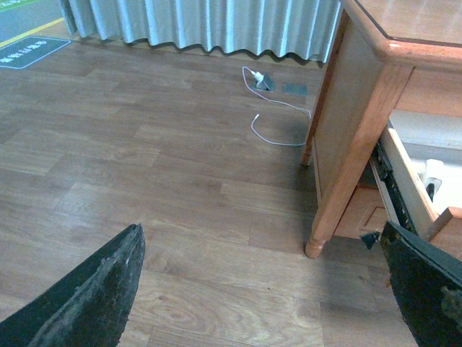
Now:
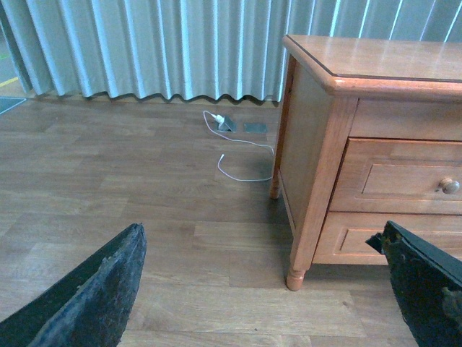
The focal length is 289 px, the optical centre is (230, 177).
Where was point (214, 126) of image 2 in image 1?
[252, 83]
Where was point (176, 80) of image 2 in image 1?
[218, 31]
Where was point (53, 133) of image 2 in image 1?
[94, 78]
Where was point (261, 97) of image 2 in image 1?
[306, 57]
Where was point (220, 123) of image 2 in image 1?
[259, 81]
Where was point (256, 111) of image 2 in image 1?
[298, 71]
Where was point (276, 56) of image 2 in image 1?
[329, 10]
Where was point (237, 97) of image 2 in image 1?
[279, 54]
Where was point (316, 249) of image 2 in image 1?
[340, 221]
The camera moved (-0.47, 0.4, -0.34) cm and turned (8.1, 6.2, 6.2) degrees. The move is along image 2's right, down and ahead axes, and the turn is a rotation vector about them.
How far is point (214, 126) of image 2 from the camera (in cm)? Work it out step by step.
Match in image 1: (252, 83)
Lens distortion: small
Corrected for the turn = (252, 83) rotated by (-8.1, -6.2, -6.2) degrees = (213, 126)
Disparity in x = 213 − 214 = -1 px, too small to triangulate
Depth by eye ≈ 146.4 cm
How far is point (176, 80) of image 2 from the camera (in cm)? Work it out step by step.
Match in image 1: (218, 31)
Lens distortion: small
Corrected for the turn = (218, 31) rotated by (-8.1, -6.2, -6.2) degrees = (175, 81)
Disparity in x = 175 − 176 = -1 px, too small to triangulate
Depth by eye ≈ 166.4 cm
